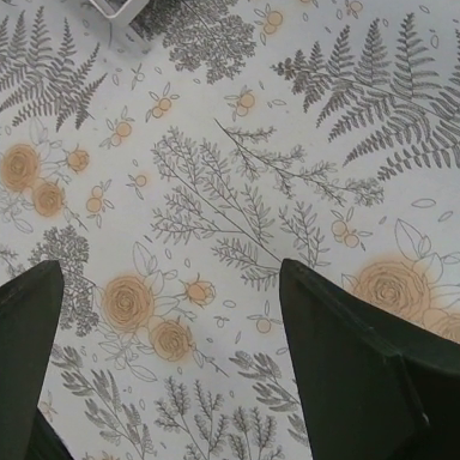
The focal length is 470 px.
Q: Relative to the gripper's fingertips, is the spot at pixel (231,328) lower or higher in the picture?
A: lower
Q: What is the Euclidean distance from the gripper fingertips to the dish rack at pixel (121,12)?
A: 21.3 cm
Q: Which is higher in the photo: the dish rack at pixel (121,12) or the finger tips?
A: the dish rack at pixel (121,12)
